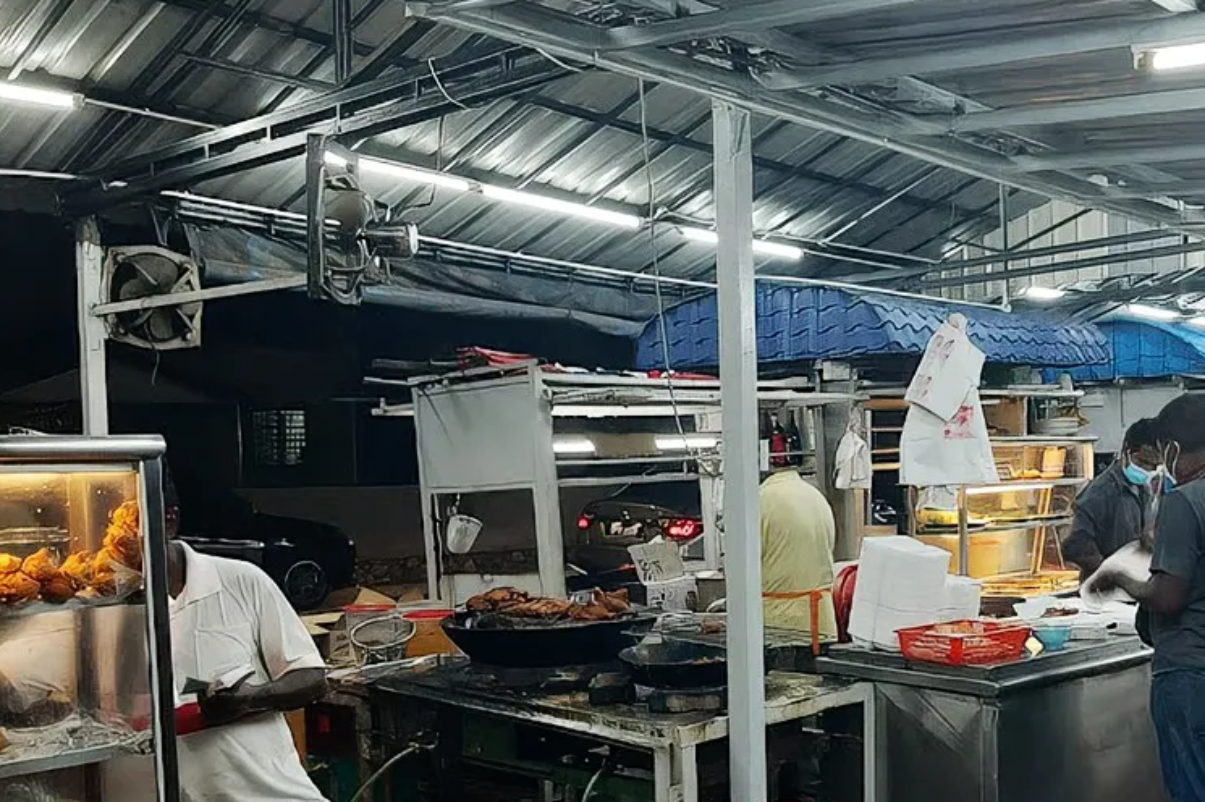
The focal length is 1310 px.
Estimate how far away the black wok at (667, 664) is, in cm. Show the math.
Edge pixels: (622, 663), (726, 663)
Actual size: about 34.7 cm
Size in the image = 726 - 622 = 104 px
Depth = focal length * actual size / size in the image = 1310 * 34.7 / 104 = 437.1 cm
